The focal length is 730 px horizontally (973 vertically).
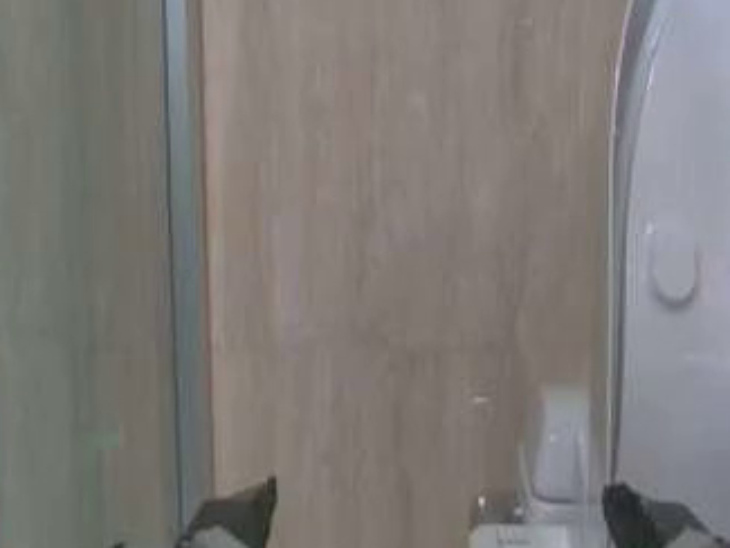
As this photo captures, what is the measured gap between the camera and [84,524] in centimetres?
68.8

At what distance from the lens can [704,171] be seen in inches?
19.39

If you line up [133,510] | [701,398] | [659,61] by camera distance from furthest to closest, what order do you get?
[133,510]
[659,61]
[701,398]

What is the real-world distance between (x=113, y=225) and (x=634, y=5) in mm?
495

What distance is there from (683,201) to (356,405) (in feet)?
1.381

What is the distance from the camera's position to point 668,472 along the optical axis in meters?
0.440

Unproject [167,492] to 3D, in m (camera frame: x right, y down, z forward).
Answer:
(-0.220, 0.182, 0.817)

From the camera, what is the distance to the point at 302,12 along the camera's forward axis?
81.2 centimetres

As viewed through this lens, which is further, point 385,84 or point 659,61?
point 385,84

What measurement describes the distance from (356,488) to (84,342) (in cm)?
30.9

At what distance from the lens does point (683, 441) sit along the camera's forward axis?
1.449 ft

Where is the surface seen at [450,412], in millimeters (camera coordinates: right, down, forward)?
(95, 114, 795)

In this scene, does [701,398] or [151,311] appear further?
[151,311]

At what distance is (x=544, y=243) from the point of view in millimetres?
783

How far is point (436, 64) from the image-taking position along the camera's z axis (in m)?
0.796

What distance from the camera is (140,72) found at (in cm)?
75.1

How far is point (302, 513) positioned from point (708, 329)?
19.49 inches

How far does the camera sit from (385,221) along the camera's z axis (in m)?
0.804

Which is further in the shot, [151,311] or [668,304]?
[151,311]

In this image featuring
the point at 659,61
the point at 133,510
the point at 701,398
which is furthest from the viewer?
the point at 133,510

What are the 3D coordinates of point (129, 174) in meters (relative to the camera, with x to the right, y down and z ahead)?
(-0.235, -0.076, 0.737)

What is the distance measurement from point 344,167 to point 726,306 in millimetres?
450

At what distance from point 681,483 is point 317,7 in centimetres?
55.2
